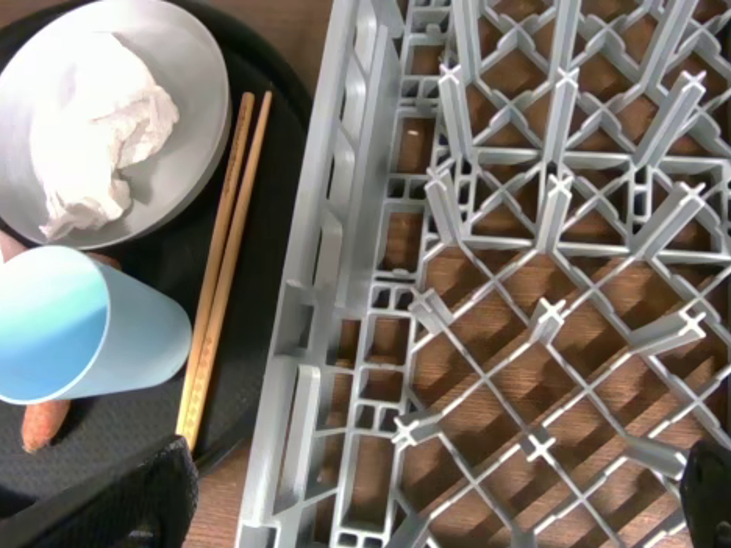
Query: In terms of the image's left and right, which way does the cup @ x=71, y=338 go to reach the chopsticks @ x=225, y=249?
Result: right
Query: Vertical direction only, in the image: which way is the chopsticks @ x=225, y=249 from the cup @ x=71, y=338, up or down?
Result: up
Query: Is a 600 mm forward movement of the gripper going to overshoot the chopsticks @ x=225, y=249 with the fingertips? (Y/N)
Result: Y.
Query: Would the fingertips stop short of the cup @ x=71, y=338 with the gripper advancing 100 mm? (Y/N)
Result: Y.
